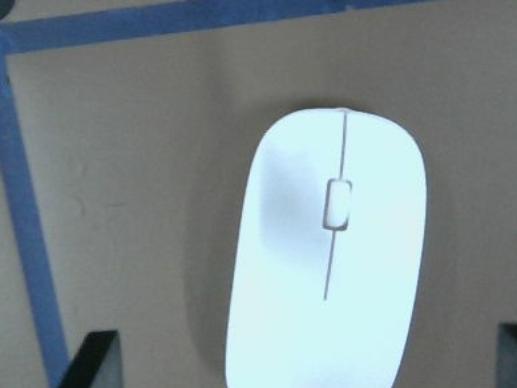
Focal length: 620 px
Along where the gripper points, the separation between its tips and the mouse at (326, 262) is 3.7 centimetres.
The alignment correction needed for the mouse at (326, 262) in the gripper's own frame is 0.9 centimetres right and 0.8 centimetres up.
